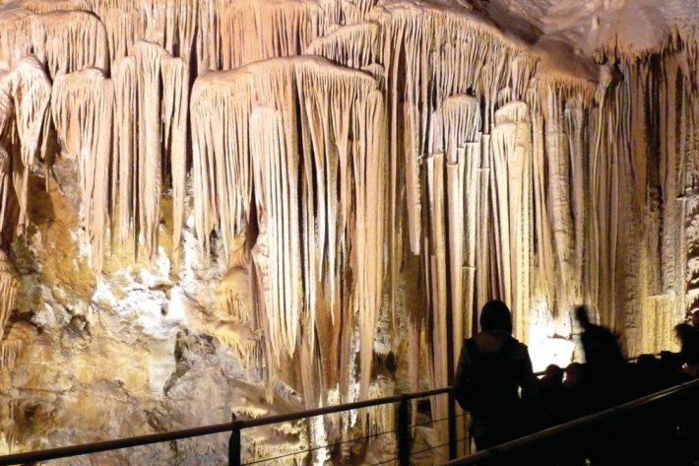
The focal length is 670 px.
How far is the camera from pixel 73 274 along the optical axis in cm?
771

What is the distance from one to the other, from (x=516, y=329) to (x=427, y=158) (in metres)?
1.65

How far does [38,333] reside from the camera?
298 inches

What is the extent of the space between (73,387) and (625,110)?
6.68 meters

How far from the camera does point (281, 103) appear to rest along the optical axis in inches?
203

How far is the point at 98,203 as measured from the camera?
5756 mm

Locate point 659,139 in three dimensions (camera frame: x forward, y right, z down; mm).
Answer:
(6423, 2924, -883)

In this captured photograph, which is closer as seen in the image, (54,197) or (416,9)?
(416,9)

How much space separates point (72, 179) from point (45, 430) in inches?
119

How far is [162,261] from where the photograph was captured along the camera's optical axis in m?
7.80

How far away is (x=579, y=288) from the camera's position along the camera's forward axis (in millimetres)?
5871

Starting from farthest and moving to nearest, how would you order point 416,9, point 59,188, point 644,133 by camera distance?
point 59,188 → point 644,133 → point 416,9

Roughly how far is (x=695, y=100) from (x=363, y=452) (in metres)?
5.08

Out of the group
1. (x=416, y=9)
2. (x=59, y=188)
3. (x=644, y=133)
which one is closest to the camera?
(x=416, y=9)

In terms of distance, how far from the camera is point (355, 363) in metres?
7.59

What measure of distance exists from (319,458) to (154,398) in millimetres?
2147

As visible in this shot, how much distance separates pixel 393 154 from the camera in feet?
18.1

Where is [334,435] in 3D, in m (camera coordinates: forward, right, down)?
(7.66, -0.18, 2.33)

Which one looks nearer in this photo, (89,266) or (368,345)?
(368,345)

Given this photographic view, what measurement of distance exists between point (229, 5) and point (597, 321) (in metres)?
4.07

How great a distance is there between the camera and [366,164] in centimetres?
541

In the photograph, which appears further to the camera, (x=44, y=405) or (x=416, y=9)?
(x=44, y=405)

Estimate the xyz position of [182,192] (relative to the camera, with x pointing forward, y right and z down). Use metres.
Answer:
(5.78, -1.45, -0.35)
